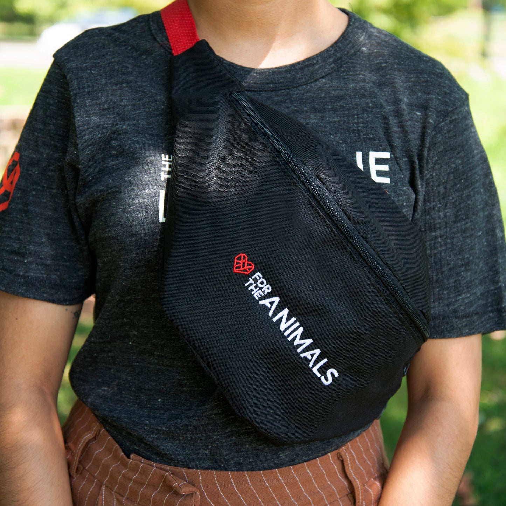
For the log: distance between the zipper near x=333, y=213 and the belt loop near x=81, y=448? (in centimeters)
About 33.3 cm apart.

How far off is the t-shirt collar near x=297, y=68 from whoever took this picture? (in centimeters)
I'd say 83.1 cm.

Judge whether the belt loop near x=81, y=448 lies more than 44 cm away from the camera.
yes

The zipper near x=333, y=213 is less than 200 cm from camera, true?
yes

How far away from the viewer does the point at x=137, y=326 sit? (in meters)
It's roughly 0.823 m from the lens.

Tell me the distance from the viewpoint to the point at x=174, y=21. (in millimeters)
853 mm.

